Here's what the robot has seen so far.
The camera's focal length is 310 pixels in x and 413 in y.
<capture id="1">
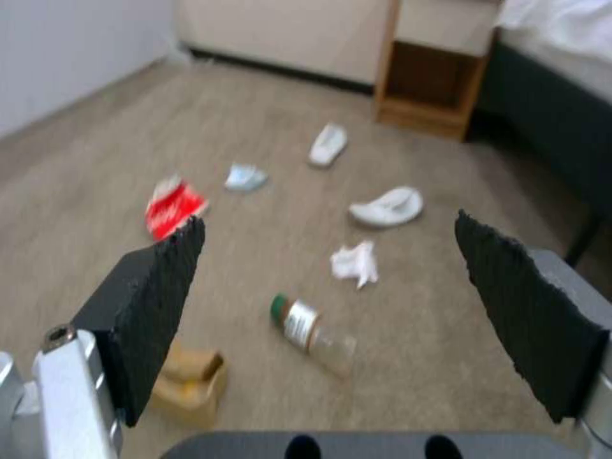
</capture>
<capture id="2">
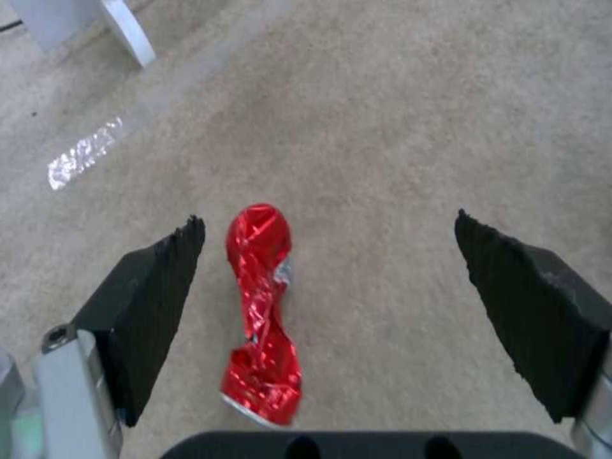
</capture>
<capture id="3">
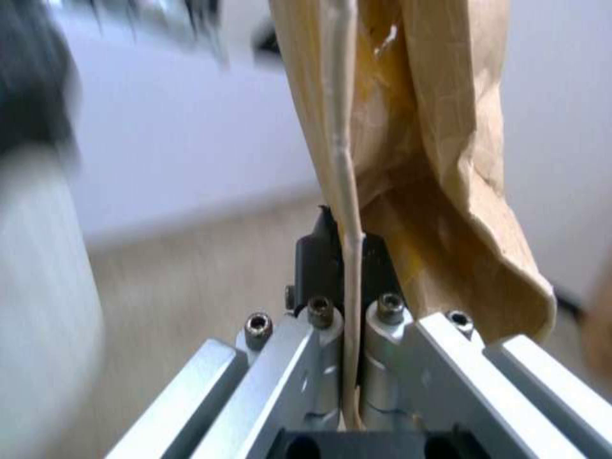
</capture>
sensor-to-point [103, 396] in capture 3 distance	22.3 inches.
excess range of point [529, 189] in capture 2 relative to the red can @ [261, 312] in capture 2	2.4 inches.
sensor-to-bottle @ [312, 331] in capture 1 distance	21.5 inches.
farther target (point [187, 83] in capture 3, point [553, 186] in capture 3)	Point [553, 186] in capture 3.
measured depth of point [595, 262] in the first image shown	33.4 inches.
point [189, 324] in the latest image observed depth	29.9 inches.
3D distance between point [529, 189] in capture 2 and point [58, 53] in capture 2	26.5 inches.
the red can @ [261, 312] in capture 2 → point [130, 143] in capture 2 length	11.3 inches.
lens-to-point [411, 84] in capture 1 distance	57.0 inches.
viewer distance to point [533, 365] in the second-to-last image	3.5 inches.
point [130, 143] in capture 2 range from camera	15.1 inches.
